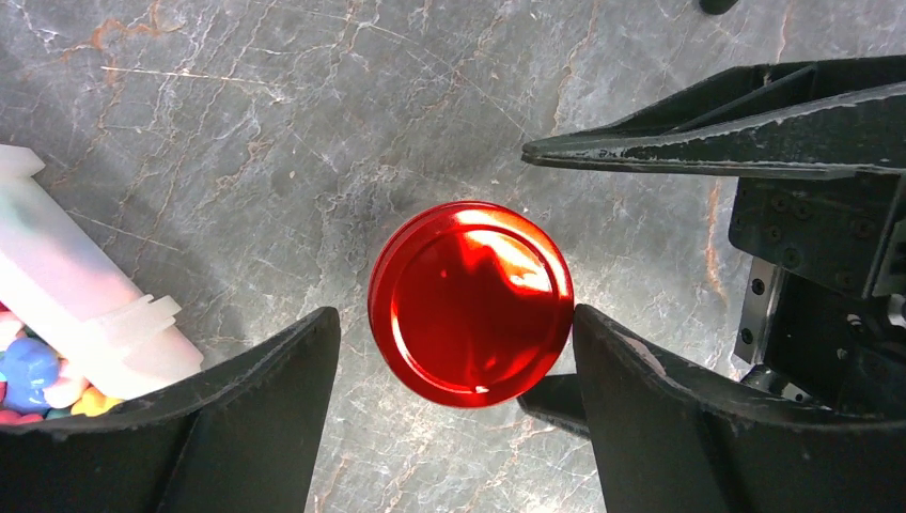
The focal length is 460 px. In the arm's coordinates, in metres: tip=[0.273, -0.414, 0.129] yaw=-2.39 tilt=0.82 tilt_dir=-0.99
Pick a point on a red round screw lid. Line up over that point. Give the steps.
Red round screw lid: pixel (470, 288)
Spot straight below the gripper: (454, 315)
Error right in the picture ≈ 0.003 m
Error up in the picture ≈ 0.011 m
Picture right, in the arm's axes = (cos(yaw), sin(yaw)) = (cos(-2.39), sin(-2.39)) = (-0.731, -0.683)
Picture up, in the arm's axes = (-sin(yaw), cos(yaw)) = (0.683, -0.731)
Move = error right × picture right + error up × picture up = 0.003 × (-0.731, -0.683) + 0.011 × (0.683, -0.731) = (0.005, -0.010) m
Goal = tip + move = (0.273, -0.414) + (0.005, -0.010) = (0.278, -0.424) m
Distance to move = √(0.005² + (-0.010)²) = 0.011 m
Lined up already (within 0.02 m)? 0.011 < 0.02, so yes
